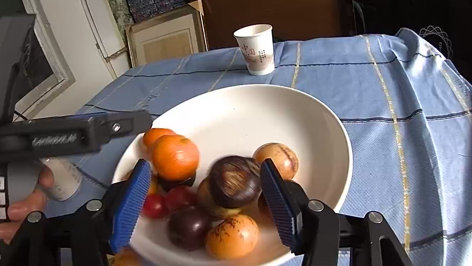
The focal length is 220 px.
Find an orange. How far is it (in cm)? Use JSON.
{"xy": [175, 158], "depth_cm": 18.6}
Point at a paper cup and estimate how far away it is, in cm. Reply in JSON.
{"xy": [256, 48], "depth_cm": 37.3}
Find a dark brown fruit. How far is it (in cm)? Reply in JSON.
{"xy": [233, 181], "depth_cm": 15.4}
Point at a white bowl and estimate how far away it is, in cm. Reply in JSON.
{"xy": [276, 114], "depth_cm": 27.7}
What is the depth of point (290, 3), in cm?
100.0
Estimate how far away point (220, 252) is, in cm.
12.9
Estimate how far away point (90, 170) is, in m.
0.317
